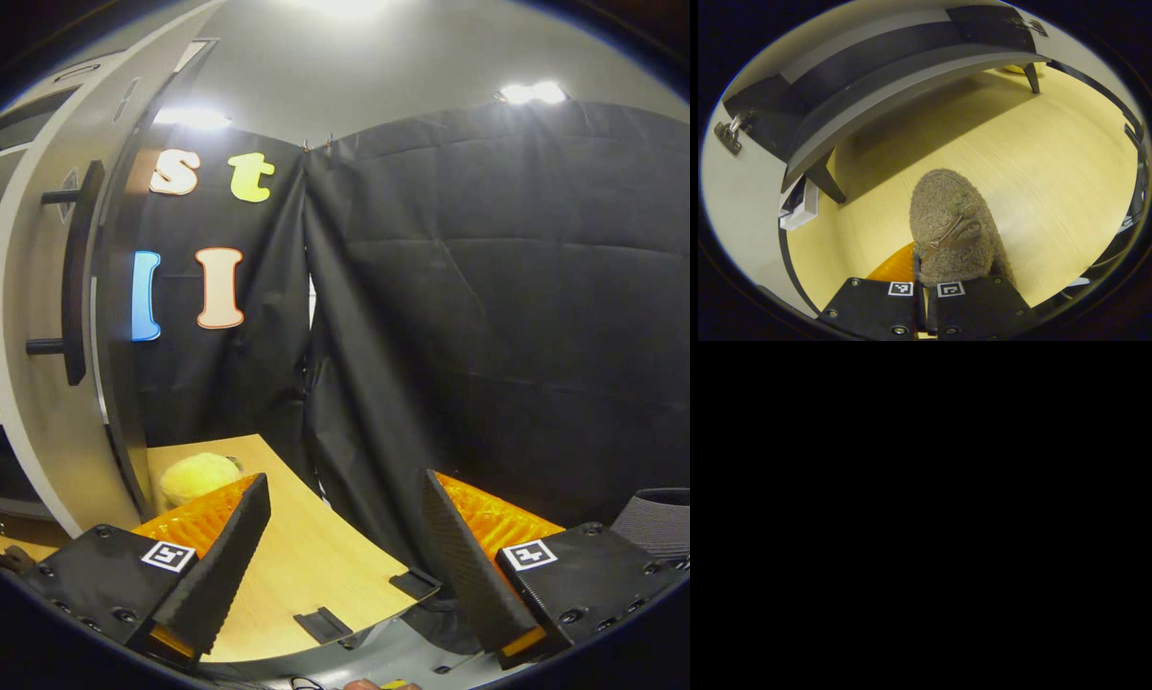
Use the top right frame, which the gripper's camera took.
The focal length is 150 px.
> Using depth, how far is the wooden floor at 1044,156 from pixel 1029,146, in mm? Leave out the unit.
27
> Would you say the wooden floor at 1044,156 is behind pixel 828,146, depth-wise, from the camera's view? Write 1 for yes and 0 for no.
1
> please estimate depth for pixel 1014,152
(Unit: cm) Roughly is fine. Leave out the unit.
17
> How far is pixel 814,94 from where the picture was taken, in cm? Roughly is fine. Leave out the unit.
22
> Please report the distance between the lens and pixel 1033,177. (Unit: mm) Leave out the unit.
146
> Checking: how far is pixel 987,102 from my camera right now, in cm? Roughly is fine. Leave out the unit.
23
